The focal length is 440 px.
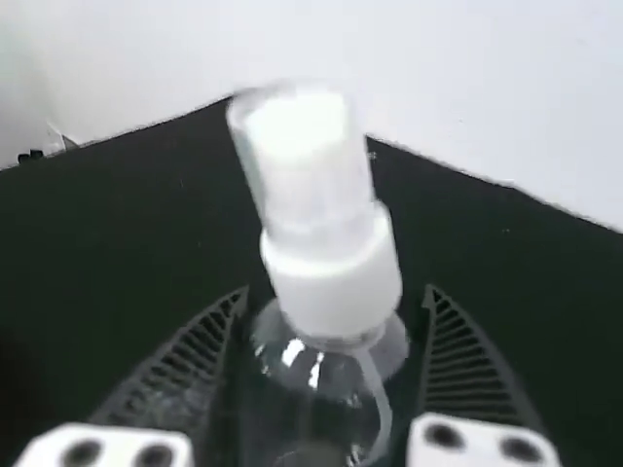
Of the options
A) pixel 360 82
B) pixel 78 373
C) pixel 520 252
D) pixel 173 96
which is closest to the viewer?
pixel 78 373

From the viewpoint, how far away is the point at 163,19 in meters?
0.536

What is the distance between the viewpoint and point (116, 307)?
0.226 metres

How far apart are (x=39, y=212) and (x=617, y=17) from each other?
0.371m

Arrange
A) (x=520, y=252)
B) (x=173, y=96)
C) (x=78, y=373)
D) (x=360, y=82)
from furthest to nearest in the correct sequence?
1. (x=173, y=96)
2. (x=360, y=82)
3. (x=520, y=252)
4. (x=78, y=373)

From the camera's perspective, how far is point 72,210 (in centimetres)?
29.3

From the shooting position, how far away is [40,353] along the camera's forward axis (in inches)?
8.08

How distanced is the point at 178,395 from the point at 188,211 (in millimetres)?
213

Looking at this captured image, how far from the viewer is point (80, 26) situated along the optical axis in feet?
2.246

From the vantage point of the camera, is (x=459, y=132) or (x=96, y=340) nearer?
(x=96, y=340)

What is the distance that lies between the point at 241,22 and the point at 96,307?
1.117ft

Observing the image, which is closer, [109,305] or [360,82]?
[109,305]

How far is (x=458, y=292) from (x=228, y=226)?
5.65 inches

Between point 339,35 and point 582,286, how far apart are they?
0.887 feet

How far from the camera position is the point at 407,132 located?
0.385 metres

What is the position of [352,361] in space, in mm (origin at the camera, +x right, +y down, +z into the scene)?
(11, 30, 100)

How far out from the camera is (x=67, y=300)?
0.755 feet

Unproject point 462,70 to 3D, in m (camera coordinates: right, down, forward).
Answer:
(0.116, -0.116, 0.325)

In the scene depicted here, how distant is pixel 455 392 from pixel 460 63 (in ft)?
0.963

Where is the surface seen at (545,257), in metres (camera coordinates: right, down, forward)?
(0.145, 0.018, 0.267)

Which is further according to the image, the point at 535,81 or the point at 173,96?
the point at 173,96

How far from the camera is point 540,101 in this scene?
30.1 cm

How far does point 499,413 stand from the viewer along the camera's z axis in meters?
0.082
